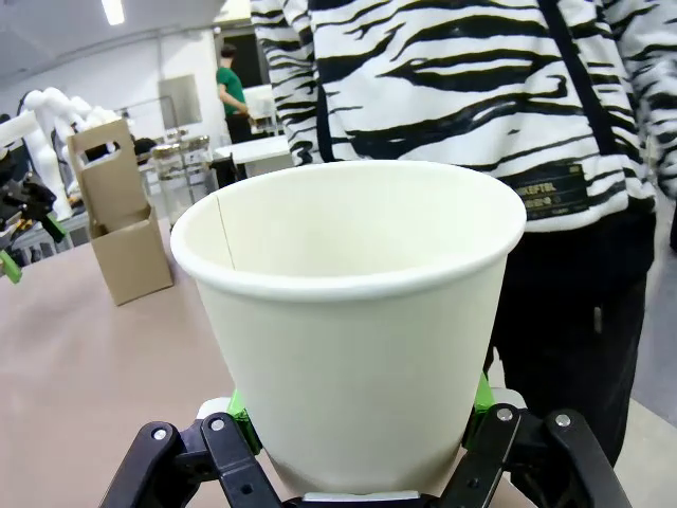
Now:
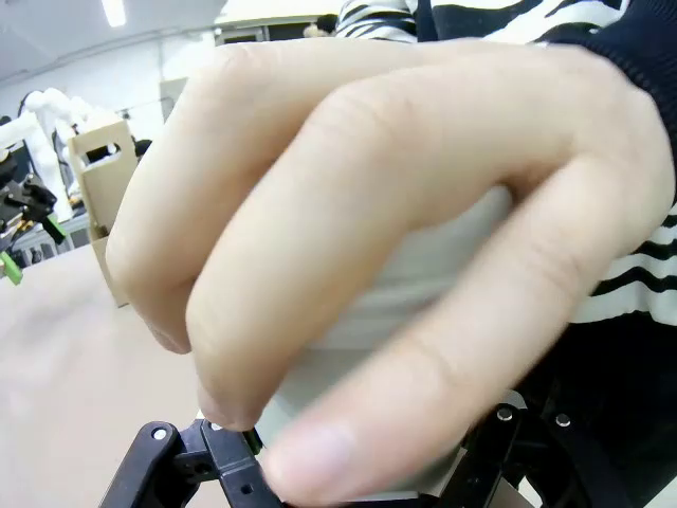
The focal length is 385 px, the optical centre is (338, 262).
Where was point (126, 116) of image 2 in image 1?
[125, 115]
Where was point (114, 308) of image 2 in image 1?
[114, 306]
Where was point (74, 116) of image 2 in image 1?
[73, 115]
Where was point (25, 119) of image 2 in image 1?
[24, 117]
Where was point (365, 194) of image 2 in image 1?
moved
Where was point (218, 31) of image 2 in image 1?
[217, 29]
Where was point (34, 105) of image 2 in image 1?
[33, 104]
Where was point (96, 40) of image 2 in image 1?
[95, 39]
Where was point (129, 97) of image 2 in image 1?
[128, 96]
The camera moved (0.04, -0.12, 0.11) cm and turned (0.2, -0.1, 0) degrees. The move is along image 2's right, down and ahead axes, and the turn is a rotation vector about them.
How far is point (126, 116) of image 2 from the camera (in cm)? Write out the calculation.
In image 1: (125, 115)
Lens distortion: too large to triangulate
Depth by eye ≈ 489.9 cm
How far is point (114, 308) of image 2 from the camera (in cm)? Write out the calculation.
In image 1: (114, 306)
Lens distortion: too large to triangulate
Depth by eye ≈ 43.3 cm
